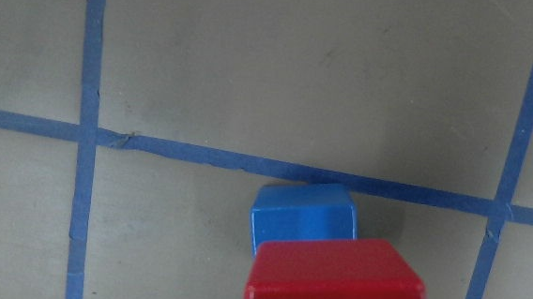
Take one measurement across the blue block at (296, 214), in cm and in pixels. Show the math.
True size ≈ 4.8 cm
Edge pixels: (251, 222), (354, 205)
Size in the image = √((354 − 251)² + (222 − 205)²) = 104 px
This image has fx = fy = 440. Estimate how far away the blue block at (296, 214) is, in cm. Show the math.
Depth = focal length × true size ÷ size in the image = 440 × 4.8 ÷ 104 = 20.3 cm
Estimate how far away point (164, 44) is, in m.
0.23
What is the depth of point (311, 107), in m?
0.24
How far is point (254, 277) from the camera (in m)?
0.13
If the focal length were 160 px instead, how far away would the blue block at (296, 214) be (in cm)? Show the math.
Depth = focal length × true size ÷ size in the image = 160 × 4.8 ÷ 104 = 7.4 cm
